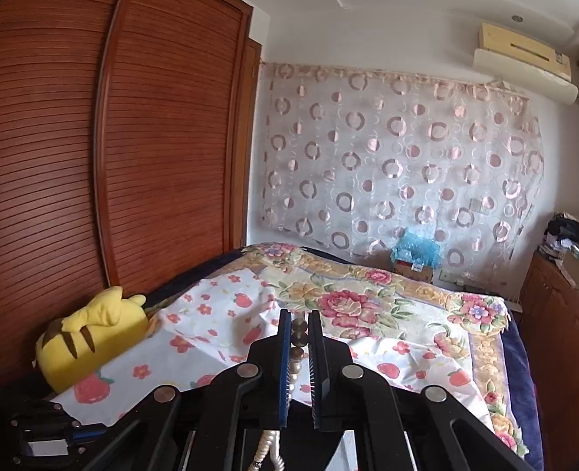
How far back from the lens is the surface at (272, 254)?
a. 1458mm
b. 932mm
a.
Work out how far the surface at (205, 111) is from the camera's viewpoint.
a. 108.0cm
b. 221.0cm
a.
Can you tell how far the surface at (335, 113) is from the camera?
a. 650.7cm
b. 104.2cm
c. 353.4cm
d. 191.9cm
d.
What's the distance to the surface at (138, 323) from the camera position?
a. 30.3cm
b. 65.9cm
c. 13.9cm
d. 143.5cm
b.
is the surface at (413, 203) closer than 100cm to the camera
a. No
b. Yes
a.
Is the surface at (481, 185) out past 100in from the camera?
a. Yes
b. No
b.
